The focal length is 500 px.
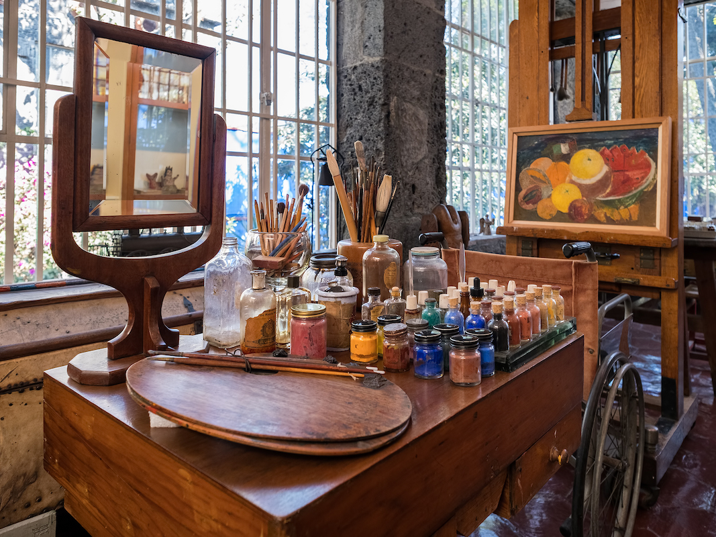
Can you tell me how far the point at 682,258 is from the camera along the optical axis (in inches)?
103

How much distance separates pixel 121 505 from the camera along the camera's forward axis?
3.03 ft

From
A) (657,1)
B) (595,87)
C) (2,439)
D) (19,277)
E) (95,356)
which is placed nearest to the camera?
(95,356)

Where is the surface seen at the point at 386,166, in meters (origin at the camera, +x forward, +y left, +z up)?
(3.05, -0.18, 0.62)

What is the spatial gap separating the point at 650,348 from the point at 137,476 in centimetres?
456

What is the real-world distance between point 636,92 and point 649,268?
3.03 feet

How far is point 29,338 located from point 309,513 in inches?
63.5

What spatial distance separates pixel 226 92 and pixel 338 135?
814mm

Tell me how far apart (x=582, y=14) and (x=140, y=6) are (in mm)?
2285

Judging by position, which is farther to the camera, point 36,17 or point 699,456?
point 699,456

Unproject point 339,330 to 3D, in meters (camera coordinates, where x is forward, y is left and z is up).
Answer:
(1.25, 0.05, -0.15)

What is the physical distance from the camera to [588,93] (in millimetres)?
2748

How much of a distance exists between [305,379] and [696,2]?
7164 millimetres

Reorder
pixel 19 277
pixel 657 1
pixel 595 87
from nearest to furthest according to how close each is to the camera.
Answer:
pixel 19 277
pixel 657 1
pixel 595 87

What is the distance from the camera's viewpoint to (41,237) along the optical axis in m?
2.14

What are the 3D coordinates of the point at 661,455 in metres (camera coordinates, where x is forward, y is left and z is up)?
(2.28, -1.40, -0.86)

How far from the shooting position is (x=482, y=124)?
4649mm

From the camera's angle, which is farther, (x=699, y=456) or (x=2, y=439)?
(x=699, y=456)

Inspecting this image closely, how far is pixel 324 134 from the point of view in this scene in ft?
10.5

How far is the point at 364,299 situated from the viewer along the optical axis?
149cm

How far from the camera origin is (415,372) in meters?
1.09

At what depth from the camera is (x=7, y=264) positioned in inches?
80.9

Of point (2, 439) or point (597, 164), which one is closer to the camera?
point (2, 439)
